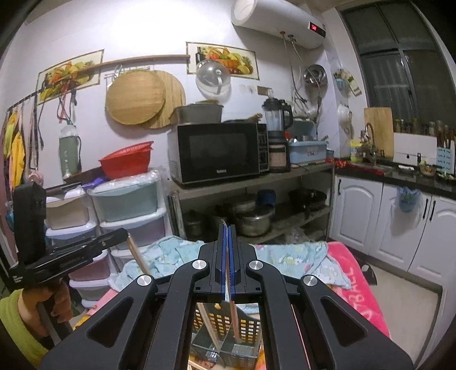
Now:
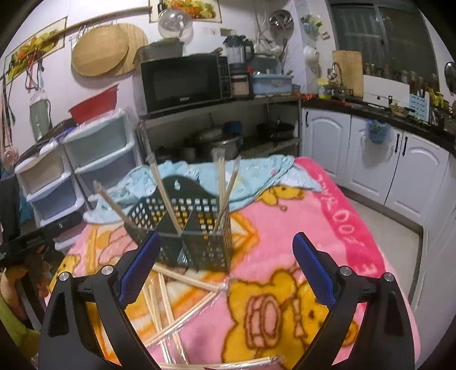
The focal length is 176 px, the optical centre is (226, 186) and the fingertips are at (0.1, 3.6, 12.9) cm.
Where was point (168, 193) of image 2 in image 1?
[206, 307]
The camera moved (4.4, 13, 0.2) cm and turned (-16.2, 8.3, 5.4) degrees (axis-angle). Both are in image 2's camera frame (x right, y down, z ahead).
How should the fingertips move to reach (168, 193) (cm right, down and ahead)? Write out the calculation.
Match in image 1: (206, 307)
Lens distortion: too large to triangulate
Depth ≈ 29.8 cm
Right of the camera ≈ -10.3 cm
Down from the camera ≈ 1.2 cm
Offset = (right, down, depth) - fingertips = (-10.3, 1.2, 29.8) - (0.1, 3.6, 12.9) = (-10.4, -2.4, 16.9) cm
Would closing now pinch that exact spot? no
